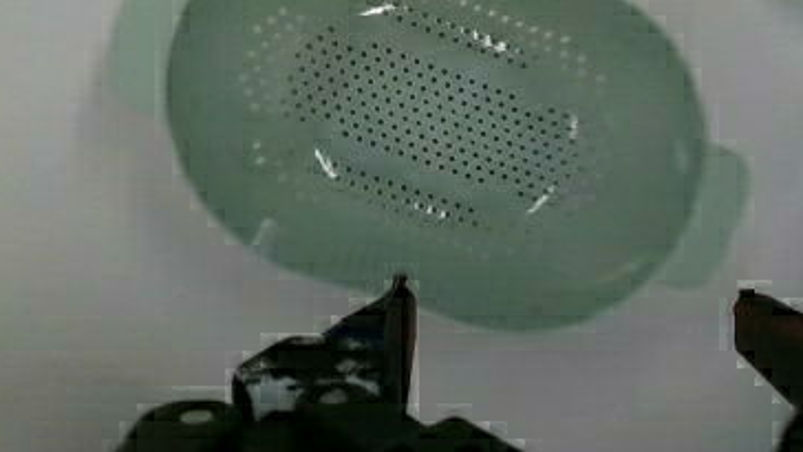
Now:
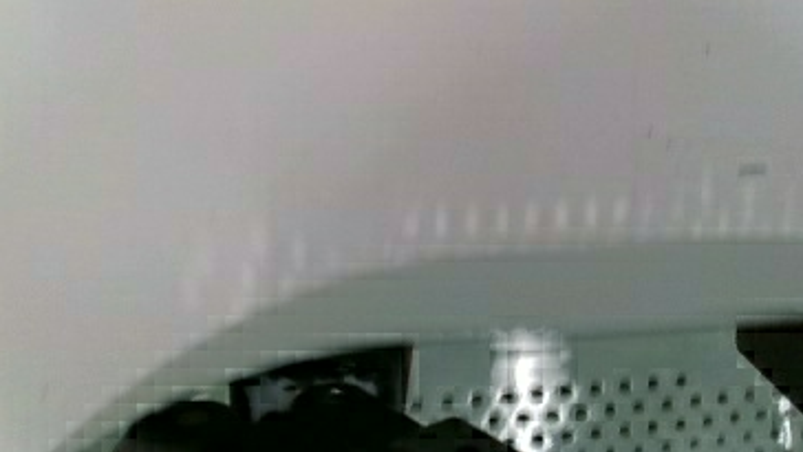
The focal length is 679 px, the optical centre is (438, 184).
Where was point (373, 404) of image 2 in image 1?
on the gripper
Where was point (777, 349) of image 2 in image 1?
on the gripper
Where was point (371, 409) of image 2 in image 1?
on the gripper
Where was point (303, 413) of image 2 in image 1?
on the gripper
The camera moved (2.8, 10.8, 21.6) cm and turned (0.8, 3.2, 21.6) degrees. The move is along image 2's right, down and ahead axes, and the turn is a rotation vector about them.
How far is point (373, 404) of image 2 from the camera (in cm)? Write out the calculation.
Match in image 1: it moves with the camera, so can't triangulate
Depth ≈ 10.5 cm
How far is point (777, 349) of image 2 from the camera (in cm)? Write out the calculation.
Match in image 1: it moves with the camera, so can't triangulate
Depth ≈ 15.3 cm
